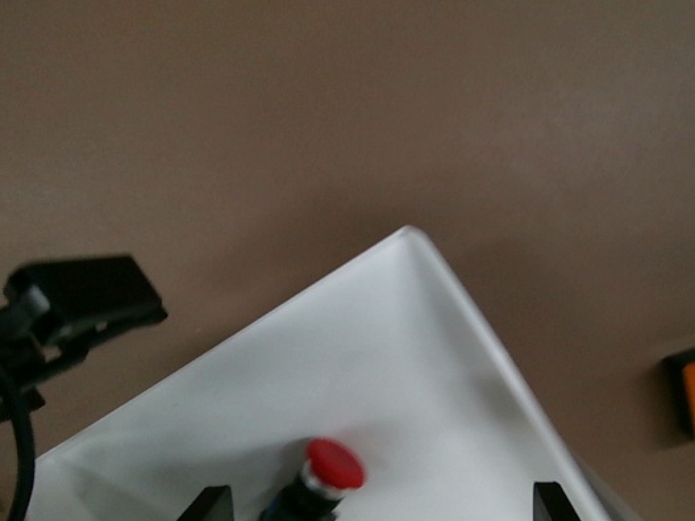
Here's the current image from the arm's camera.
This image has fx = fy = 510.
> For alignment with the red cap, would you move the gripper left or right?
left
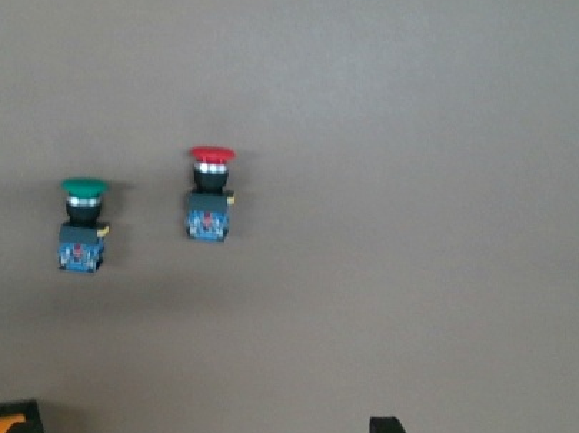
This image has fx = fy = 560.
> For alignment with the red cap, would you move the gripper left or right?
left
